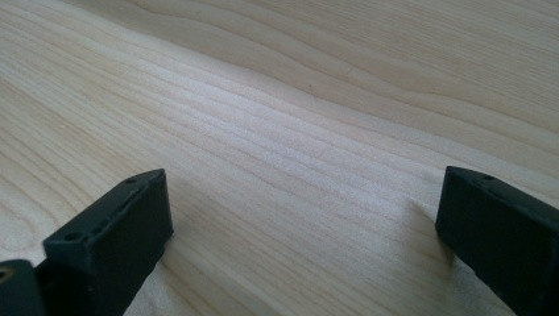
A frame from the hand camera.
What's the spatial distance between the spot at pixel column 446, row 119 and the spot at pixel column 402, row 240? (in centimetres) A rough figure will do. about 6 centimetres
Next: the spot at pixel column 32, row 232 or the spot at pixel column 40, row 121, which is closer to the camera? the spot at pixel column 32, row 232
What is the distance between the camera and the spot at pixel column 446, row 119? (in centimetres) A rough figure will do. about 12 centimetres
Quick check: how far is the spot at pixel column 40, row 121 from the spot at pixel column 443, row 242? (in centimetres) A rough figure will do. about 16 centimetres
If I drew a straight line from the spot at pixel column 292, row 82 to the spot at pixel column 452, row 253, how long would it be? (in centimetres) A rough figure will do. about 9 centimetres
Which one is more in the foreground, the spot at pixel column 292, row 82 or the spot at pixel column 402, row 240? the spot at pixel column 402, row 240
